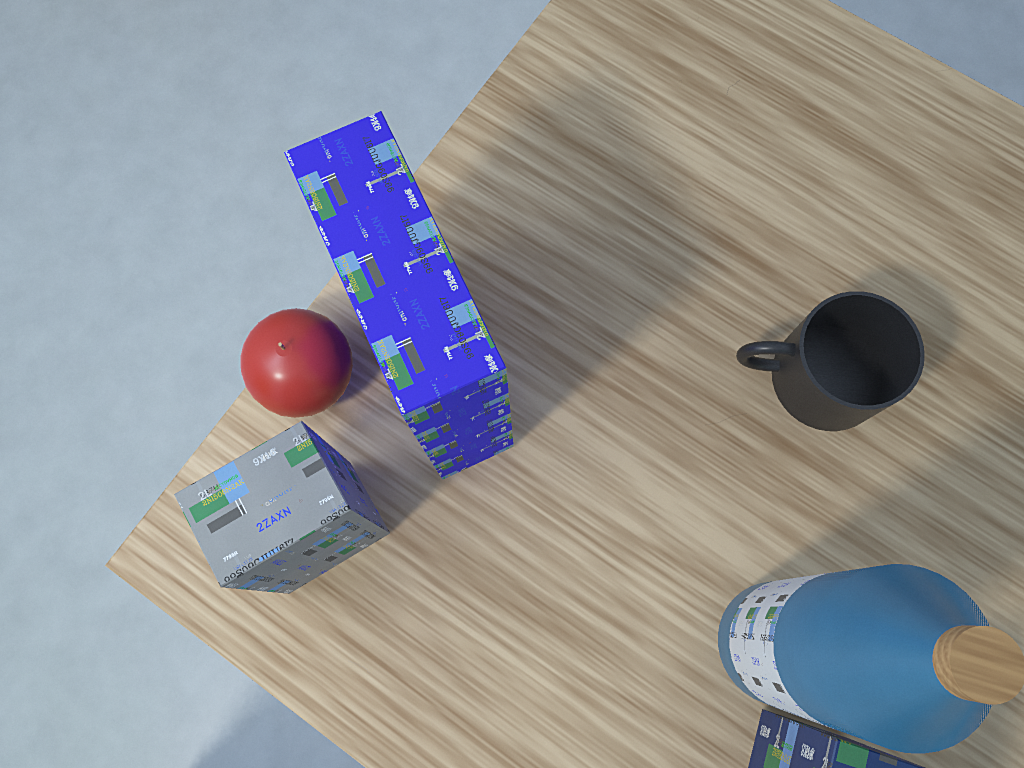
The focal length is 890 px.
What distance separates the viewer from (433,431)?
21.00 inches

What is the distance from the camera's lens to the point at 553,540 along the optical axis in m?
0.678

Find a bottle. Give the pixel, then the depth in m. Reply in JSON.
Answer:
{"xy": [872, 654], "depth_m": 0.403}

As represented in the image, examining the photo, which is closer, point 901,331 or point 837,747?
point 837,747

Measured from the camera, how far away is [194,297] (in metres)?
1.534

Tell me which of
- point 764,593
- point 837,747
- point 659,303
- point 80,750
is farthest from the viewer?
point 80,750

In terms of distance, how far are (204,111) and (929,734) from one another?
157.7cm

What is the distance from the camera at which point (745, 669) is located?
583mm

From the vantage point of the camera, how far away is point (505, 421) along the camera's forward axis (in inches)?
23.54

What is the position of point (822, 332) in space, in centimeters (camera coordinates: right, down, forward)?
(24.8, -4.1, 71.1)

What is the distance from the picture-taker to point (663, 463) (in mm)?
691

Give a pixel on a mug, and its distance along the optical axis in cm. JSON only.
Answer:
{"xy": [844, 360], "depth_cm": 70.5}

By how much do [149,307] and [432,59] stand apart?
26.66 inches

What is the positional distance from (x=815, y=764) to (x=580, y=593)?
210mm

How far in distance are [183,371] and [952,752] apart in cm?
125.8

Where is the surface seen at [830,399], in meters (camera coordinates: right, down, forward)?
(0.224, 0.011, 0.626)

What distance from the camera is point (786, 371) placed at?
668mm

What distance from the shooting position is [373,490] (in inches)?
27.17

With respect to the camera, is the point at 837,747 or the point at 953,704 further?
the point at 837,747
